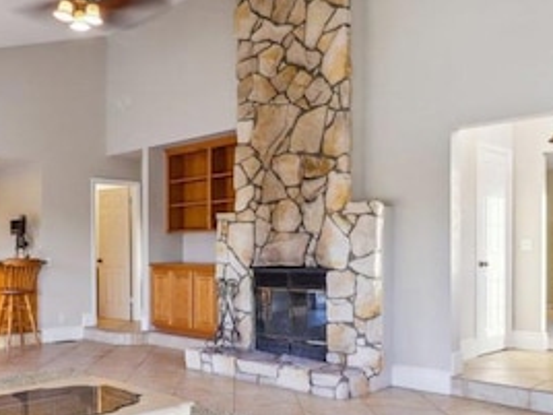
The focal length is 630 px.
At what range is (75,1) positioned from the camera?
15.4 feet

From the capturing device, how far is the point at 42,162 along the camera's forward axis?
7.49m

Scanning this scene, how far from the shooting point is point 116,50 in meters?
8.19

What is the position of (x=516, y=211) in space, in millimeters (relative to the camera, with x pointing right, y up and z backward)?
(2564, -82, -7330)

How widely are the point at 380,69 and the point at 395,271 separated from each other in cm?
172

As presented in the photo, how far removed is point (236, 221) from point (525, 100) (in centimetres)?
270

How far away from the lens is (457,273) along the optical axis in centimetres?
532

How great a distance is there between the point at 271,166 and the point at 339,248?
3.69 feet

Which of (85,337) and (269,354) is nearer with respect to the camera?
(269,354)

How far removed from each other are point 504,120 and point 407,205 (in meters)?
0.97

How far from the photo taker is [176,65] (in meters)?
7.45

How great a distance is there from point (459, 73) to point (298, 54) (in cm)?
145

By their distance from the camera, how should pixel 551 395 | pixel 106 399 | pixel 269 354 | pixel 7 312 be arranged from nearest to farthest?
pixel 106 399 → pixel 551 395 → pixel 269 354 → pixel 7 312

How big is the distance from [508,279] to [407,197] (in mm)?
2339

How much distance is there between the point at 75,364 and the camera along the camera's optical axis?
20.0 feet

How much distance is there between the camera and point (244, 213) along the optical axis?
20.3 ft

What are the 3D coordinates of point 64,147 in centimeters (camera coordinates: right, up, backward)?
(-269, 75, -774)

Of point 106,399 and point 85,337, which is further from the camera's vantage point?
point 85,337

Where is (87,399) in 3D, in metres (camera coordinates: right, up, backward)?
(-0.98, -0.99, -3.07)

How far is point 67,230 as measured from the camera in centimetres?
767

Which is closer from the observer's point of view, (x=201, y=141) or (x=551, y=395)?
(x=551, y=395)

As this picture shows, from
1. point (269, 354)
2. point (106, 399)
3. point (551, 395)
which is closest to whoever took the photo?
point (106, 399)

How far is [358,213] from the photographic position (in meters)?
5.39
